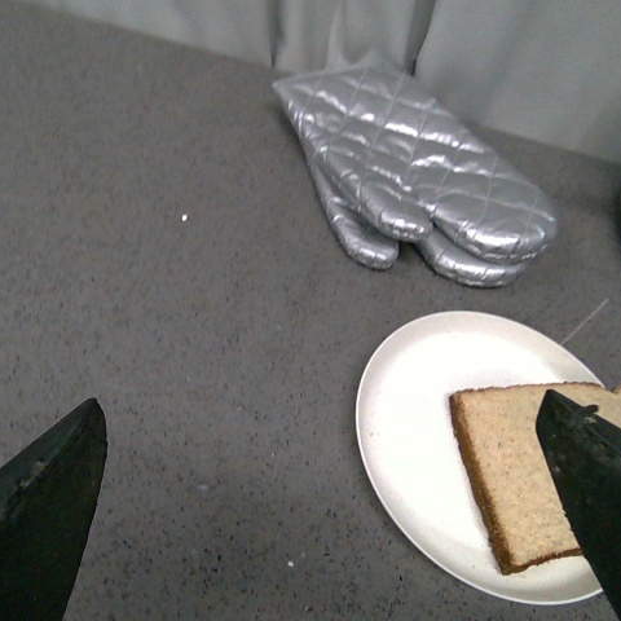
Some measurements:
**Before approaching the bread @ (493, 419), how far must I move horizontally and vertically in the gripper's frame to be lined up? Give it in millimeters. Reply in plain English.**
The in-plane displacement from the gripper axis to the bread @ (493, 419) amounts to 138 mm to the right and 159 mm down.

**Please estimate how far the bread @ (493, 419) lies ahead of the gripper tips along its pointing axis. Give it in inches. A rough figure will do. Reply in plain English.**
Along the tool axis, the bread @ (493, 419) sits beyond the tool tip by 7 in.

